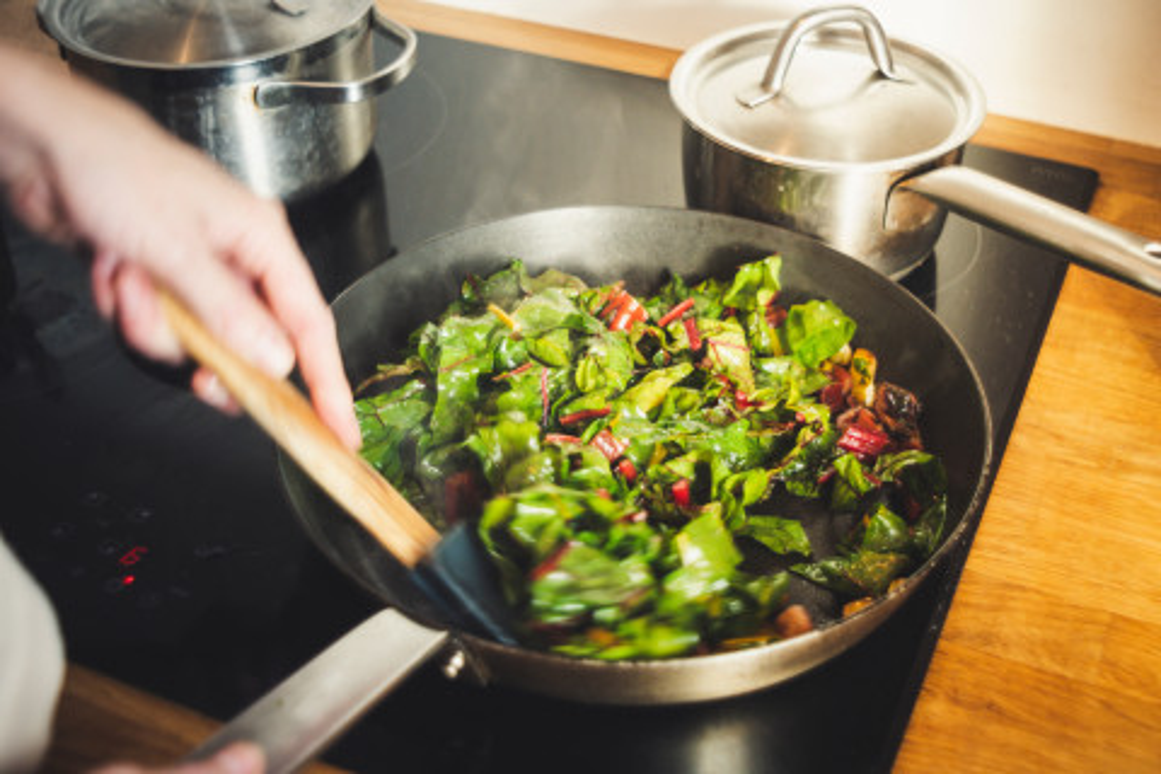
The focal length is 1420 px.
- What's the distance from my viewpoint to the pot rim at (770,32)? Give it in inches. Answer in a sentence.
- The pot rim at (770,32) has a depth from the camera of 31.4 in.
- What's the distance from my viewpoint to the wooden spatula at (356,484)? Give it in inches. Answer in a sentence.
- The wooden spatula at (356,484) has a depth from the camera of 21.6 in.
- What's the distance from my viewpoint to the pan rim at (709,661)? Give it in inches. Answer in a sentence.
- The pan rim at (709,661) has a depth from the camera of 20.4 in.
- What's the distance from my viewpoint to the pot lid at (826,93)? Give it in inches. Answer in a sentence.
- The pot lid at (826,93) has a depth from the camera of 29.8 in.
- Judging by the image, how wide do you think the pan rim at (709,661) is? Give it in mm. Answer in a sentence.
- The real-world width of the pan rim at (709,661) is close to 251 mm.
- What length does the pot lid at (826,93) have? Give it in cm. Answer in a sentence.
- A ruler laid along the pot lid at (826,93) would read about 16.6 cm.
